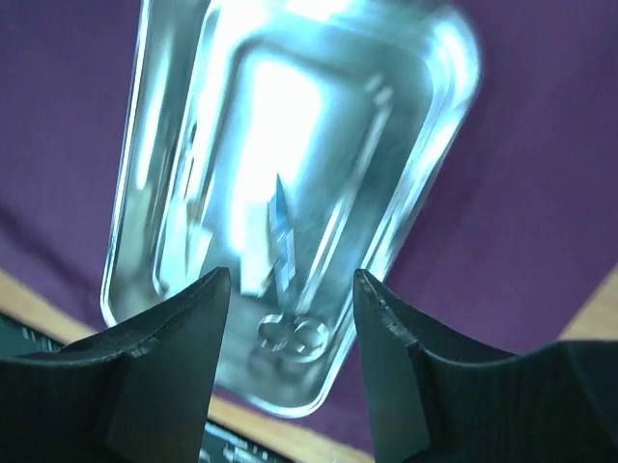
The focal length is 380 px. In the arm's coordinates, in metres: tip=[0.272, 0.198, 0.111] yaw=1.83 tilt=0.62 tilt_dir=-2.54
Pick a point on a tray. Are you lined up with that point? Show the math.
Tray: pixel (340, 96)
Going straight down, the gripper lands at: (331, 218)
Gap right in the image ≈ 0.004 m
Gap up in the image ≈ 0.072 m
Image right, in the arm's axes = (cos(yaw), sin(yaw)) = (cos(1.83), sin(1.83)) = (-0.256, 0.967)
Image up, in the arm's axes = (-sin(yaw), cos(yaw)) = (-0.967, -0.256)
Move = gap right * image right + gap up * image up = 0.004 * (-0.256, 0.967) + 0.072 * (-0.967, -0.256) = (-0.071, -0.015) m
Goal = tip + move = (0.272, 0.198) + (-0.071, -0.015) = (0.201, 0.183) m
Length of the move = sqrt((-0.071)^2 + (-0.015)^2) = 0.073 m
Lined up (within 0.02 m)? 0.073 >= 0.02, so no
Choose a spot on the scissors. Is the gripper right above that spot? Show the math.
Scissors: pixel (288, 333)
Going straight down, the gripper lands at: (331, 218)
Gap right in the image ≈ -0.030 m
Gap up in the image ≈ -0.087 m
Image right, in the arm's axes = (cos(yaw), sin(yaw)) = (cos(1.83), sin(1.83)) = (-0.256, 0.967)
Image up, in the arm's axes = (-sin(yaw), cos(yaw)) = (-0.967, -0.256)
Move = gap right * image right + gap up * image up = -0.030 * (-0.256, 0.967) + (-0.087) * (-0.967, -0.256) = (0.092, -0.007) m
Goal = tip + move = (0.272, 0.198) + (0.092, -0.007) = (0.364, 0.191) m
Length of the move = sqrt(0.092^2 + (-0.007)^2) = 0.092 m
Lined up (within 0.02 m)? 0.092 >= 0.02, so no
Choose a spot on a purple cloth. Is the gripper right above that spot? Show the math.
Purple cloth: pixel (512, 243)
Going straight down, the gripper lands at: (331, 218)
Gap right in the image ≈ 0.106 m
Gap up in the image ≈ -0.007 m
Image right, in the arm's axes = (cos(yaw), sin(yaw)) = (cos(1.83), sin(1.83)) = (-0.256, 0.967)
Image up, in the arm's axes = (-sin(yaw), cos(yaw)) = (-0.967, -0.256)
Move = gap right * image right + gap up * image up = 0.106 * (-0.256, 0.967) + (-0.007) * (-0.967, -0.256) = (-0.020, 0.104) m
Goal = tip + move = (0.272, 0.198) + (-0.020, 0.104) = (0.252, 0.302) m
Length of the move = sqrt((-0.020)^2 + 0.104^2) = 0.106 m
Lined up (within 0.02 m)? 0.106 >= 0.02, so no
